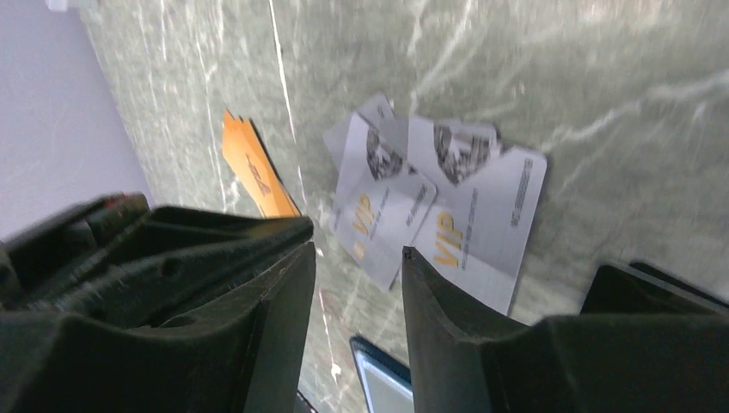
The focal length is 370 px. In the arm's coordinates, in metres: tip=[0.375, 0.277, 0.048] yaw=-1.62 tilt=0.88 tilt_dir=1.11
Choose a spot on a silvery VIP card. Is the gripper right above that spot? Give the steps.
Silvery VIP card: at (386, 194)
Where the gripper would land: (410, 221)
Offset right in the image ≈ -0.016 m
Offset up in the image ≈ 0.008 m
Image right, in the arm's axes = (cos(yaw), sin(yaw)) = (cos(-1.62), sin(-1.62)) = (-0.049, -0.999)
Image up, in the arm's axes = (-sin(yaw), cos(yaw)) = (0.999, -0.049)
Move = offset right × image right + offset up × image up = -0.016 × (-0.049, -0.999) + 0.008 × (0.999, -0.049) = (0.009, 0.016) m
New position = tip + move = (0.375, 0.277) + (0.009, 0.016) = (0.384, 0.293) m
Distance to move = √(0.009² + 0.016²) = 0.018 m
Lined up (within 0.02 m)? 0.018 < 0.02, so yes
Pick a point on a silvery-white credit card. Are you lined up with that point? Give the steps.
Silvery-white credit card: at (376, 109)
Where the gripper would land: (410, 221)
Offset right in the image ≈ -0.024 m
Offset up in the image ≈ 0.046 m
Image right, in the arm's axes = (cos(yaw), sin(yaw)) = (cos(-1.62), sin(-1.62)) = (-0.049, -0.999)
Image up, in the arm's axes = (-sin(yaw), cos(yaw)) = (0.999, -0.049)
Move = offset right × image right + offset up × image up = -0.024 × (-0.049, -0.999) + 0.046 × (0.999, -0.049) = (0.047, 0.022) m
New position = tip + move = (0.375, 0.277) + (0.047, 0.022) = (0.422, 0.299) m
Distance to move = √(0.047² + 0.022²) = 0.052 m
Lined up (within 0.02 m)? 0.052 ≥ 0.02, so no
